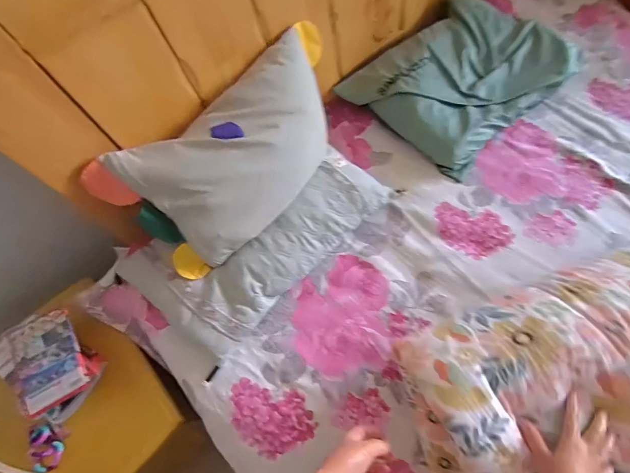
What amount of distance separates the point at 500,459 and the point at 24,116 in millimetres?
792

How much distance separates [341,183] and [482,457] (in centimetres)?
52.5

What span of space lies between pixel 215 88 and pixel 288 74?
0.14 m

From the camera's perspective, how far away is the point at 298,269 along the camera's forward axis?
706 millimetres

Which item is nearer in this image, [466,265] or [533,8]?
[466,265]

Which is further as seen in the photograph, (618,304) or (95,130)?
(95,130)

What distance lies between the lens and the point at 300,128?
26.79 inches

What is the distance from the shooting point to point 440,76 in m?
0.80

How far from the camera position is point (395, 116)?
82.8 cm

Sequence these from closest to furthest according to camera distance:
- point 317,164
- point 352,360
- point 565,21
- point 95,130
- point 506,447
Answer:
1. point 506,447
2. point 95,130
3. point 352,360
4. point 317,164
5. point 565,21

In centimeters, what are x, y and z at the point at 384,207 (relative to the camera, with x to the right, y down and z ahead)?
(15.8, -6.2, 78.0)

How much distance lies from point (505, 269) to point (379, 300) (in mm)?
262

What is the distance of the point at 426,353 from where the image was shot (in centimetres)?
53.4

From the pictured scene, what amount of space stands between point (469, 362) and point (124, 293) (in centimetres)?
66.2

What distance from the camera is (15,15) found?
461 millimetres

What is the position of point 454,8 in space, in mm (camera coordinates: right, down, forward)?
(362, -582, 905)

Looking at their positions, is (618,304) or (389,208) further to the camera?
(389,208)

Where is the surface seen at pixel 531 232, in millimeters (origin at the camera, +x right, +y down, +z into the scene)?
(477, -8, 730)

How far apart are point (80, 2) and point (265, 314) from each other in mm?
531

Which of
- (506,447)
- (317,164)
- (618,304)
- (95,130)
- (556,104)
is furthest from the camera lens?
(556,104)

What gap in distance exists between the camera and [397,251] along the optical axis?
0.76 metres

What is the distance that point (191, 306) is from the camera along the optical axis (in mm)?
661

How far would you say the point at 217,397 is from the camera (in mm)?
654
